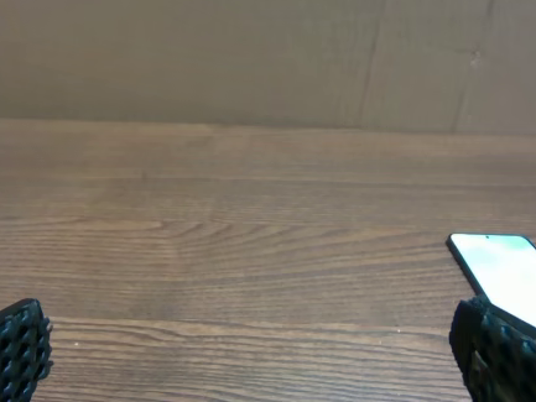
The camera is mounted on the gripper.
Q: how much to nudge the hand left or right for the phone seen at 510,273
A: Roughly 22.6 cm to the right for the phone seen at 510,273.
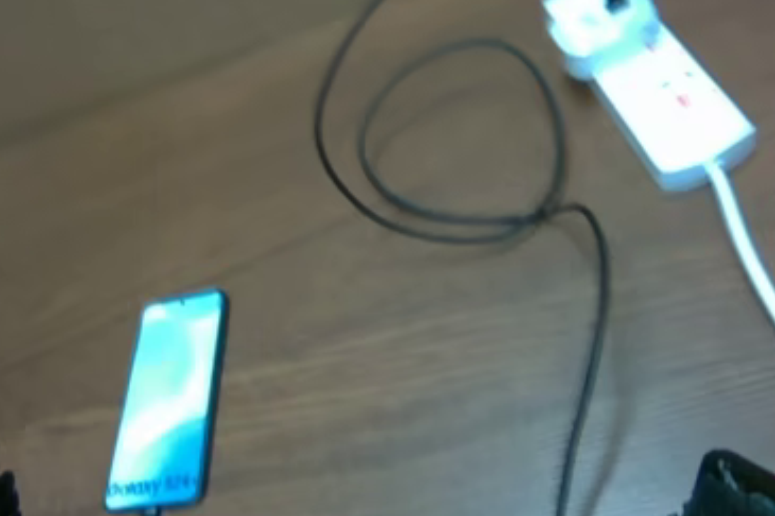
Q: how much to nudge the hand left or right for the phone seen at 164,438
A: Roughly 13.5 cm to the left for the phone seen at 164,438.
